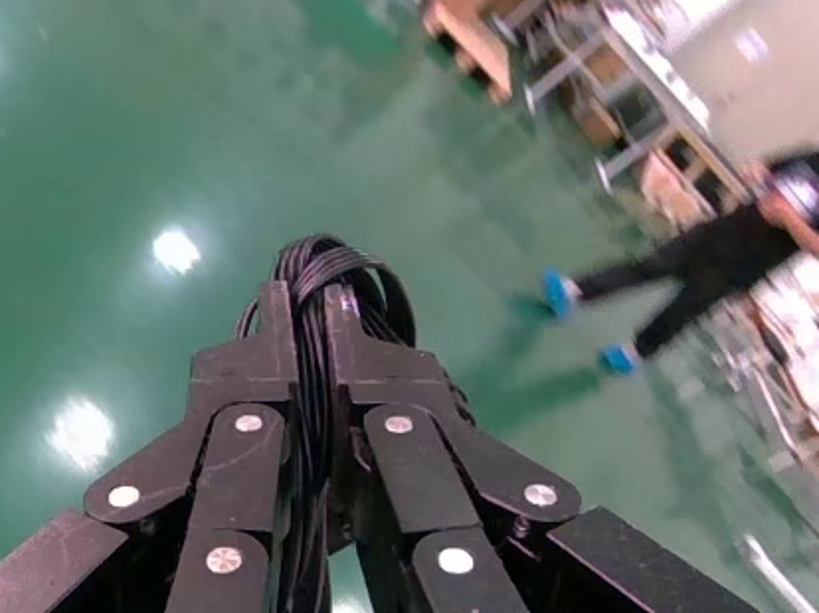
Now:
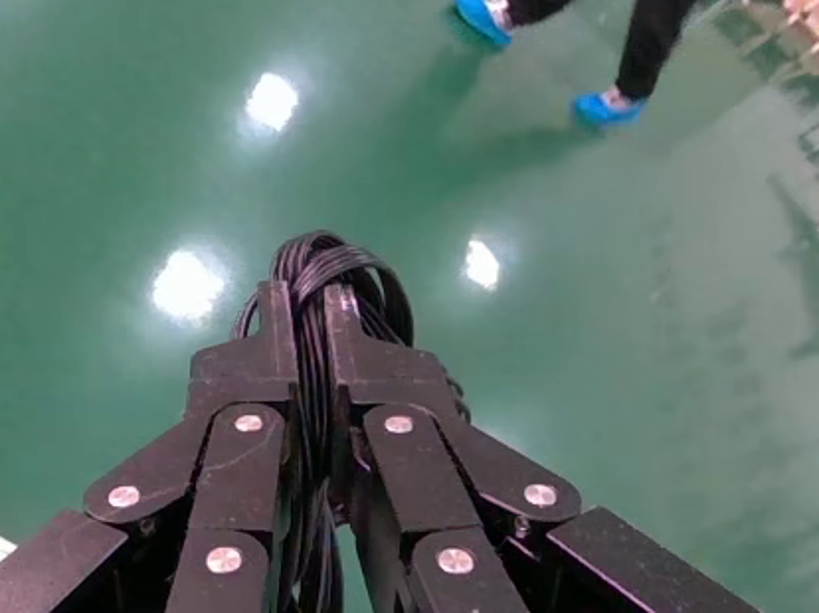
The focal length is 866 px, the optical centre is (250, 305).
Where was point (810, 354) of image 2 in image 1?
[673, 517]
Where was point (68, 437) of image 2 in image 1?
out of view
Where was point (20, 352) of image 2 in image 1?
out of view
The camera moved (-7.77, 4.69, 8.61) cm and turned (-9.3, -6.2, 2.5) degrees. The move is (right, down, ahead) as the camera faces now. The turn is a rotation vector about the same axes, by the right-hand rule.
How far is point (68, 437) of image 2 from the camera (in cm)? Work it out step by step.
In image 1: out of view, so can't triangulate
Estimated depth ≈ 148.8 cm
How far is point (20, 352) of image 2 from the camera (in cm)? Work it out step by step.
In image 1: out of view, so can't triangulate
Estimated depth ≈ 150.9 cm
